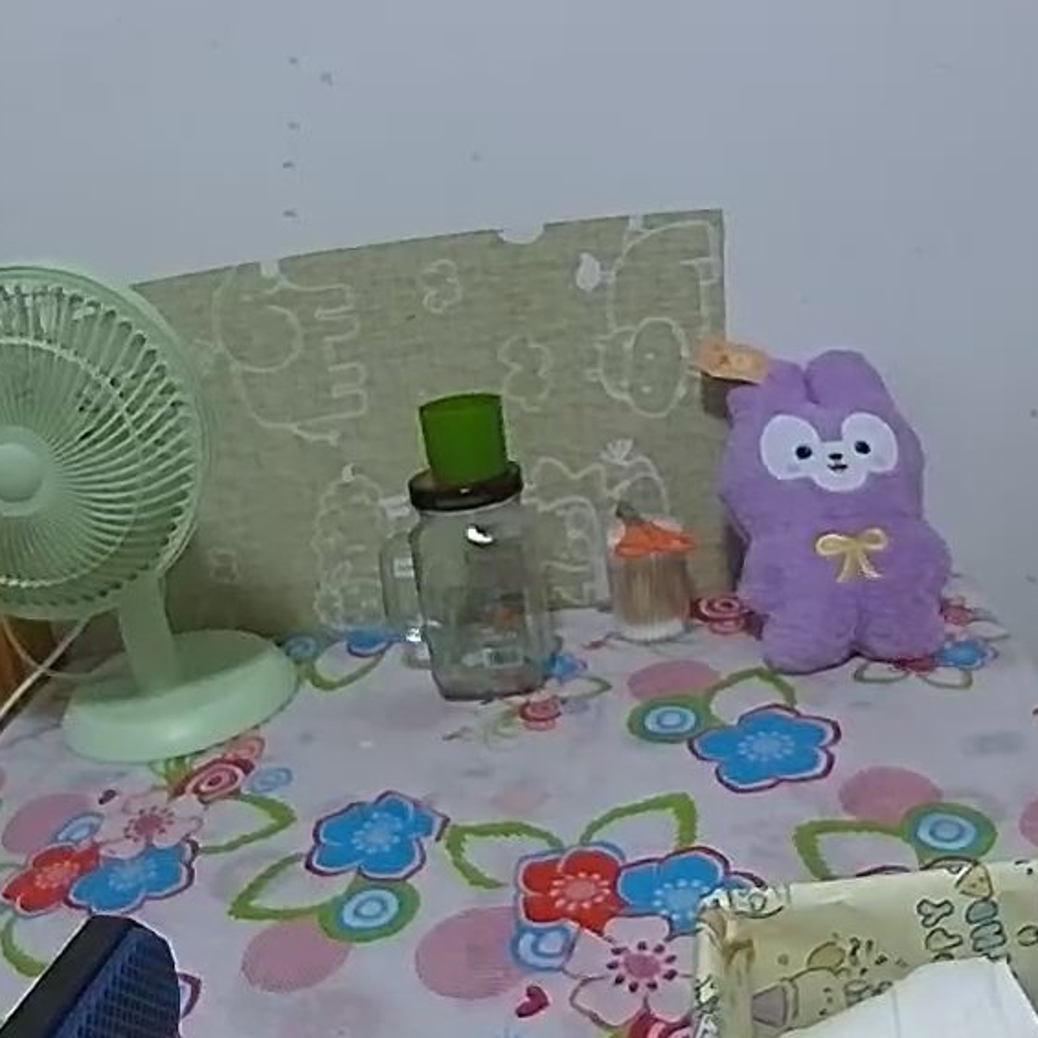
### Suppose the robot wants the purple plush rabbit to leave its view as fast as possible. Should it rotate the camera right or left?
Left.

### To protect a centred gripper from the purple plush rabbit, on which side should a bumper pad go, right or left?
Right.

